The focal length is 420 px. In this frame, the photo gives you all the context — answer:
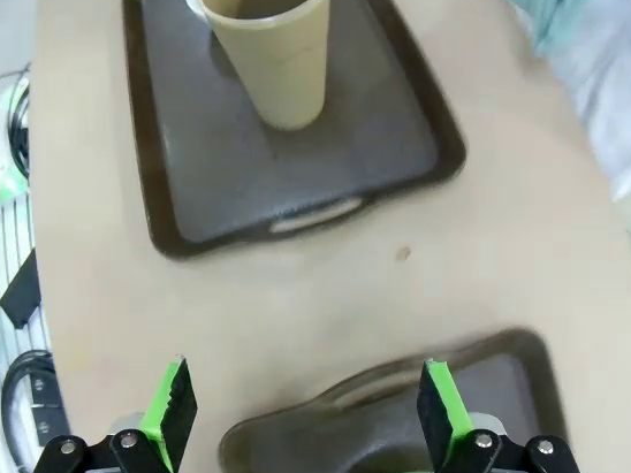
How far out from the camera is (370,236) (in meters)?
0.353

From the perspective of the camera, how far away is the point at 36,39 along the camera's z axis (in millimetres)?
447

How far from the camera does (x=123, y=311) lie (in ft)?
1.162

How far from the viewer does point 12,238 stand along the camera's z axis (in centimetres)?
53.6

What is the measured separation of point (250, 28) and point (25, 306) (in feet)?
1.710

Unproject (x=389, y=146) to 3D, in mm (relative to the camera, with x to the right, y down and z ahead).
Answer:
(67, -81, 366)

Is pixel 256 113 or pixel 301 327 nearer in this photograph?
pixel 301 327

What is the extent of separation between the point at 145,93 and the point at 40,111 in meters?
0.160

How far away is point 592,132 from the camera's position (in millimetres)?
384

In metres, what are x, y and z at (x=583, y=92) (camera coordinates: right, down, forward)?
(0.296, -0.161, 0.377)

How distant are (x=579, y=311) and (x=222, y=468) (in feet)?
1.113

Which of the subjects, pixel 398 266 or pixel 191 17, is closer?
pixel 398 266

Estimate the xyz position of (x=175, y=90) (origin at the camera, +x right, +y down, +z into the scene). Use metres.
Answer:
(-0.141, -0.150, 0.393)

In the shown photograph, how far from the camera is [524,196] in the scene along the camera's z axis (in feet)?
1.150

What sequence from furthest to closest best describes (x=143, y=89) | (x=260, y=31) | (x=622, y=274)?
1. (x=143, y=89)
2. (x=622, y=274)
3. (x=260, y=31)

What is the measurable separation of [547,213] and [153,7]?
0.484m

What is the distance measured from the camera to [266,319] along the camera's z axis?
0.344 meters

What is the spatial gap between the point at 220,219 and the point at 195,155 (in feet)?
0.225

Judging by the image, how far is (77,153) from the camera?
39.6cm

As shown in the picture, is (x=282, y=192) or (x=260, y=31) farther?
(x=282, y=192)

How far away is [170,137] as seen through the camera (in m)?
0.382

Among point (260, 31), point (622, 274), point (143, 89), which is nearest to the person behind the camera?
point (260, 31)

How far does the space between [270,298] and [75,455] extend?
26.9cm
